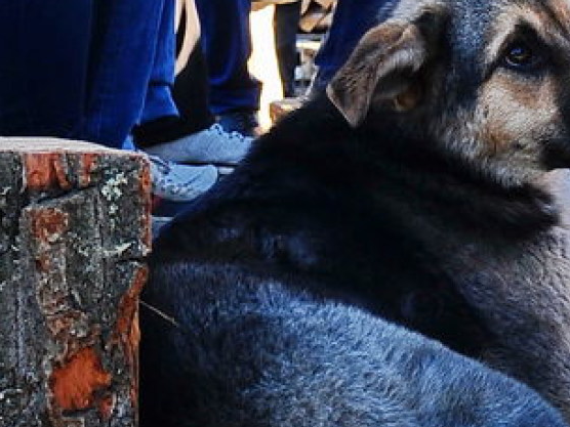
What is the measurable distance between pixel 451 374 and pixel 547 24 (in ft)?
4.02

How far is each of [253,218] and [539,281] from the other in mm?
643

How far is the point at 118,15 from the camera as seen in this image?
390 centimetres

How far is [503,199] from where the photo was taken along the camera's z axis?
9.94 feet

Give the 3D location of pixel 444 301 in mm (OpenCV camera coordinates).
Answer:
(323, 178, 2803)

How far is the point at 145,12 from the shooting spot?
393cm

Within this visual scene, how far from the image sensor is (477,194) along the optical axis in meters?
3.01

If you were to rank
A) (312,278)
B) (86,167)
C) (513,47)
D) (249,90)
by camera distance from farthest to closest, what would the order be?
(249,90), (513,47), (312,278), (86,167)

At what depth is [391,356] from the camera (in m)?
2.13

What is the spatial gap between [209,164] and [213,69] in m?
0.98

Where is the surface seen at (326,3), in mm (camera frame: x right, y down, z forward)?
(276, -1395, 9061)

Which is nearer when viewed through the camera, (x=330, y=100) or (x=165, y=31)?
(x=330, y=100)

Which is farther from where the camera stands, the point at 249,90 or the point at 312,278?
the point at 249,90

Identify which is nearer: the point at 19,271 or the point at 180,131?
the point at 19,271

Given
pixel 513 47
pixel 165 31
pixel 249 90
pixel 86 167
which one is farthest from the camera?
pixel 249 90

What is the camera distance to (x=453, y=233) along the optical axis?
2.93 meters

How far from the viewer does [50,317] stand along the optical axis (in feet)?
6.01

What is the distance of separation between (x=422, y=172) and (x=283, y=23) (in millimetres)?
5574

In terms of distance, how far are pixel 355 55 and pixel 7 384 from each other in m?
1.35

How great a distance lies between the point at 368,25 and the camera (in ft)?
18.8

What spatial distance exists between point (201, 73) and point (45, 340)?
3227mm

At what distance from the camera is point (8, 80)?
334 cm

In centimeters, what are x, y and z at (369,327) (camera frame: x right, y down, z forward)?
(14, 18, 222)
